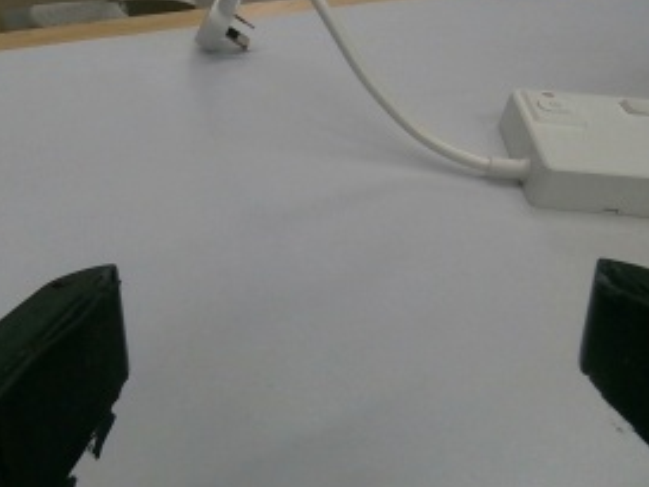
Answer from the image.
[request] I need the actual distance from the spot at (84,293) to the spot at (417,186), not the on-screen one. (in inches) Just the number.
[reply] 8.6
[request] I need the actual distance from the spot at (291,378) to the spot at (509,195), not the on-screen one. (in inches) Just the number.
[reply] 6.3
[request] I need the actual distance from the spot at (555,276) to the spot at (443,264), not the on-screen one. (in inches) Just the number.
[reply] 1.9
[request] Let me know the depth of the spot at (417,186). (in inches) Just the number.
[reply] 10.8
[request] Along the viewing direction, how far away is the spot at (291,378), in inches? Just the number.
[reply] 7.2
